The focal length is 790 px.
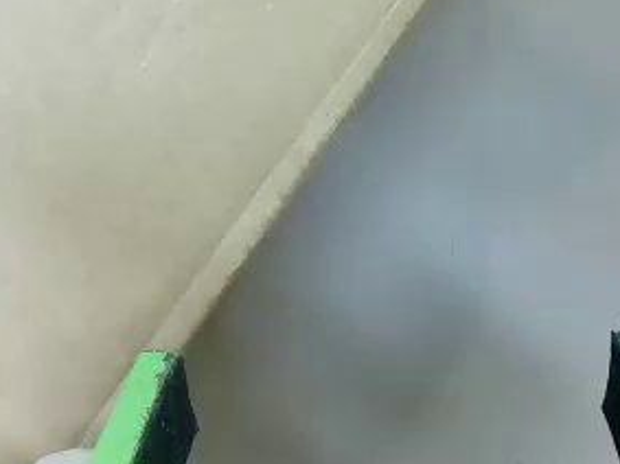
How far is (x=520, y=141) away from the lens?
0.27 meters

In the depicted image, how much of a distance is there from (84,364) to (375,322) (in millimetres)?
130

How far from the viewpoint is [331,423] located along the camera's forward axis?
0.26 m

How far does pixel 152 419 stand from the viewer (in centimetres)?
11.8

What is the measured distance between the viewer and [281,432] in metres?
0.26

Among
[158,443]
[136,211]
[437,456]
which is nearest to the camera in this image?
[158,443]

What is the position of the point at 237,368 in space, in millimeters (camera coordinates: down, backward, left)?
(45, -256, 24)

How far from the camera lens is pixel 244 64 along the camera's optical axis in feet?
0.48

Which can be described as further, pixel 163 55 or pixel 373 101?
pixel 373 101

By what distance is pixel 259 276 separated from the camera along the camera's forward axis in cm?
25.7

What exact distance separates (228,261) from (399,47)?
137 mm

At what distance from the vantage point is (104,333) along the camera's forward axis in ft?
0.48

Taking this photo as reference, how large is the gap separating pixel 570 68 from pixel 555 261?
2.72 inches

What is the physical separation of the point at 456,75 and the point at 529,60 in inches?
1.09

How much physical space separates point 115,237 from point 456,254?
14.5 centimetres

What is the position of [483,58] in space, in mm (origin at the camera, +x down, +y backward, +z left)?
(-60, -265, -60)

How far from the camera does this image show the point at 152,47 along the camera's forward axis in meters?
0.14

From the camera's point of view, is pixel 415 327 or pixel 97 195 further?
pixel 415 327

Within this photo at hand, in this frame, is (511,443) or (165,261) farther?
(511,443)

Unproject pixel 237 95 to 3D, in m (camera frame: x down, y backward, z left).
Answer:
(-0.026, -0.148, 0.014)

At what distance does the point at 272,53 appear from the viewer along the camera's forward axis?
0.487 ft

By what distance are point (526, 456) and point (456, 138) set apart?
0.370 ft

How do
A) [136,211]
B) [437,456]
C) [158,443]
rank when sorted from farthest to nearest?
1. [437,456]
2. [136,211]
3. [158,443]
